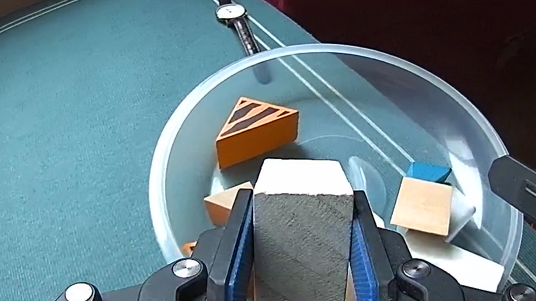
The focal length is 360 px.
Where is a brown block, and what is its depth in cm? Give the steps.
Position in the image: (257, 127)
Edges: (216, 139), (294, 109)
Size in pixels = sqrt((294 - 216)^2 + (139 - 109)^2) = 84 px
True size ≈ 5.4 cm
Distance from the camera = focal length * true size / size in pixels = 360 * 5.4 / 84 = 23.1 cm
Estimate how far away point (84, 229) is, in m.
0.19
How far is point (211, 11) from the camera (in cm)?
37.3
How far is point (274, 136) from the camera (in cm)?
23.8
